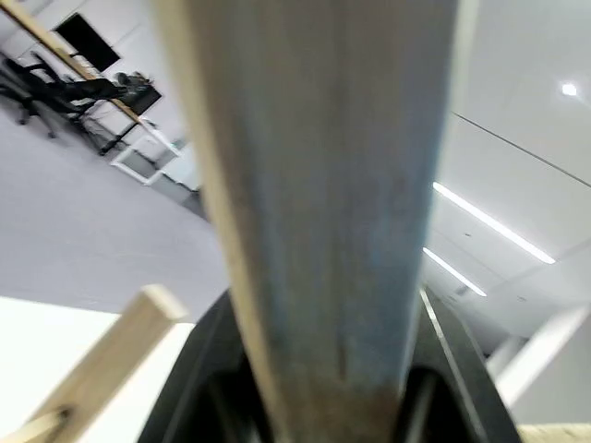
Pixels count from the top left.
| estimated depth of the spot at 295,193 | 4.1cm. |
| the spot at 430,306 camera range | 6.8cm. |
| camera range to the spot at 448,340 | 6.2cm. |
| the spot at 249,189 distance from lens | 4.2cm. |
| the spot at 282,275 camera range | 4.6cm. |
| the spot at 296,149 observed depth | 3.9cm. |
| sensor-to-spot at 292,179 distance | 4.0cm. |
